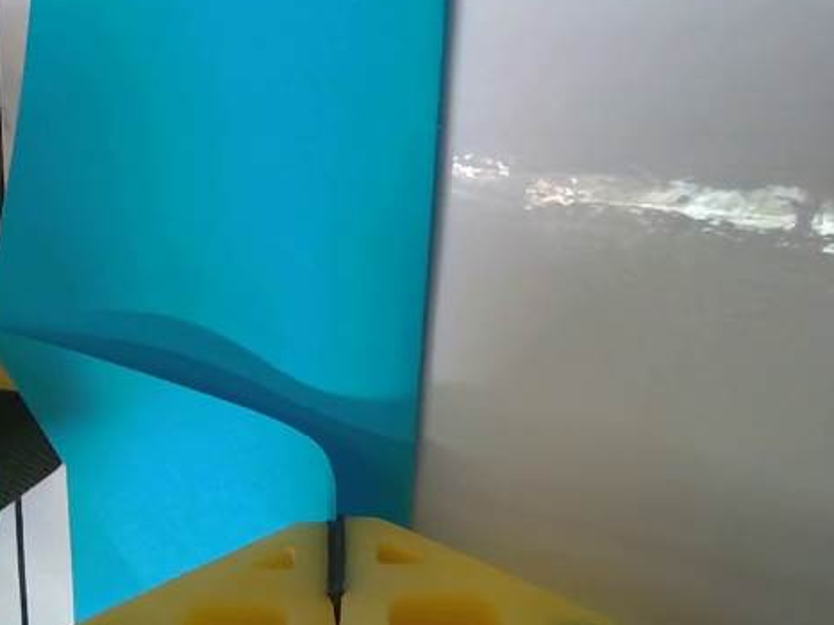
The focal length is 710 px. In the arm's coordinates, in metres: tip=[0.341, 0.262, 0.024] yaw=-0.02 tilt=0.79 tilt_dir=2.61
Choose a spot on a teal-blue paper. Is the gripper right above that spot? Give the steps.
Teal-blue paper: pixel (206, 309)
Going straight down, the gripper lands at: (383, 535)
Offset right in the picture: about -0.034 m
Offset up in the picture: about 0.030 m
Picture right, in the arm's axes = (cos(yaw), sin(yaw)) = (cos(-0.02), sin(-0.02)) = (1.000, -0.020)
Picture up, in the arm's axes = (-sin(yaw), cos(yaw)) = (0.020, 1.000)
Move = offset right * picture right + offset up * picture up = -0.034 * (1.000, -0.020) + 0.030 * (0.020, 1.000) = (-0.033, 0.031) m
Goal = tip + move = (0.341, 0.262) + (-0.033, 0.031) = (0.308, 0.293) m
Distance to move = sqrt((-0.033)^2 + 0.031^2) = 0.045 m
Lined up (within 0.02 m)? 0.045 >= 0.02, so no
